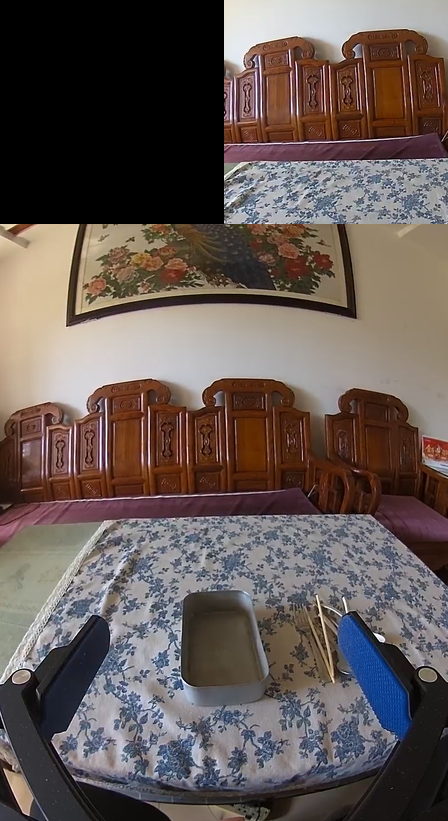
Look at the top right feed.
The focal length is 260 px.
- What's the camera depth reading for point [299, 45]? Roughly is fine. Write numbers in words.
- one hundred sixty-eight centimetres
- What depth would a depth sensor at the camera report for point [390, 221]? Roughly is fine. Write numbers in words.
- fifty-six centimetres
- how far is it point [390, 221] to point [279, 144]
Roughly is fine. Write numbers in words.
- one hundred seventeen centimetres
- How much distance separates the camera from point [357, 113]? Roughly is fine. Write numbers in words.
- one hundred fifty-nine centimetres
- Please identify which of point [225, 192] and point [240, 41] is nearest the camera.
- point [225, 192]
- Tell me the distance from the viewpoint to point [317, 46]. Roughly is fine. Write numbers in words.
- one hundred sixty-nine centimetres
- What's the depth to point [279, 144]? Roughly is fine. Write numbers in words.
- one hundred sixty-two centimetres
